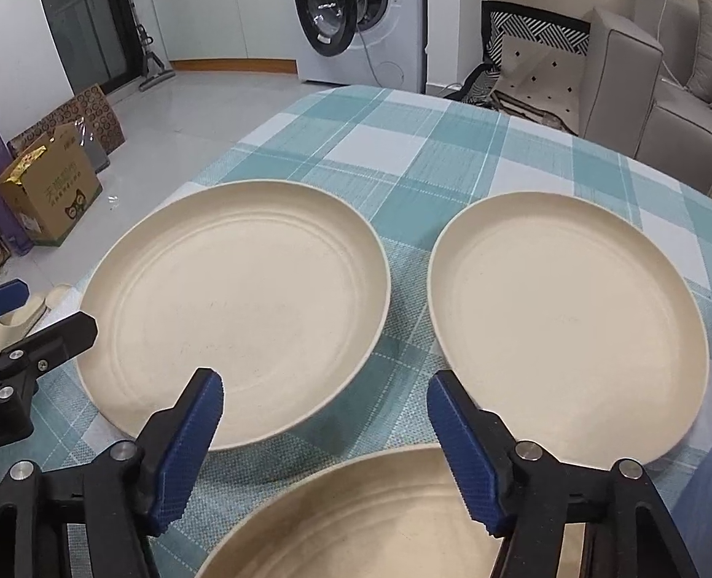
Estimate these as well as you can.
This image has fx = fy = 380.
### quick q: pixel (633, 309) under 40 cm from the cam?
Yes.

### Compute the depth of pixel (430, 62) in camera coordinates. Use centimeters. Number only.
128.8

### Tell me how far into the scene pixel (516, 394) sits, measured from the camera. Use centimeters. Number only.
17.8

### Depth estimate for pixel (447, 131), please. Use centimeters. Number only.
35.3

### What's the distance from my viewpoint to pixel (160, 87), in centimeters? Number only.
188.6

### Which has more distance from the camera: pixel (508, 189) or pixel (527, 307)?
pixel (508, 189)

